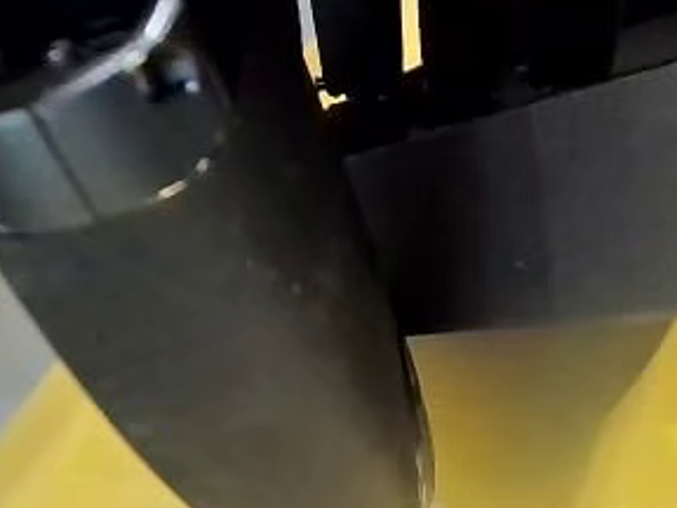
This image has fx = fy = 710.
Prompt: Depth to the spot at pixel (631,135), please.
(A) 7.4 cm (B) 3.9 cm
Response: (A)

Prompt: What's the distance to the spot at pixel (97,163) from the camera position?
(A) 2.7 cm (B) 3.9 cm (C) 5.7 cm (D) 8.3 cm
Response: (C)

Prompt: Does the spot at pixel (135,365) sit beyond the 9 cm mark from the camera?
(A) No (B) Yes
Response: (A)

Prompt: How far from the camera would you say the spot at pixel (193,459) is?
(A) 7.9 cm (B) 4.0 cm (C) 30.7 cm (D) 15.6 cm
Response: (A)

